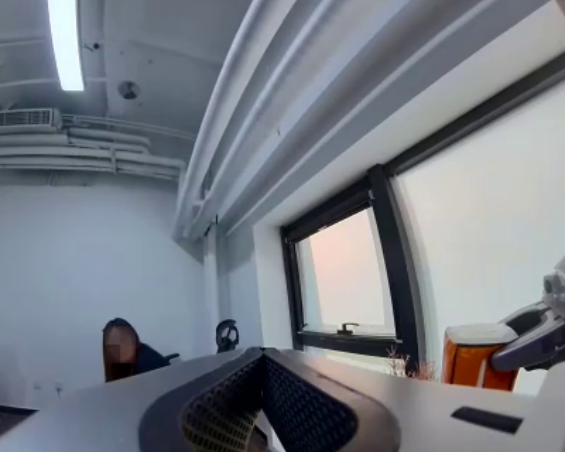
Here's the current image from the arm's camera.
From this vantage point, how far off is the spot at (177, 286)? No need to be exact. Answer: about 220 centimetres
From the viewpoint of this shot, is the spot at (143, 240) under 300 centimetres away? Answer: yep
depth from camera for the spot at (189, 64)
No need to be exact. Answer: about 166 centimetres
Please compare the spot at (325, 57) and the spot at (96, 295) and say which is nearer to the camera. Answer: the spot at (325, 57)
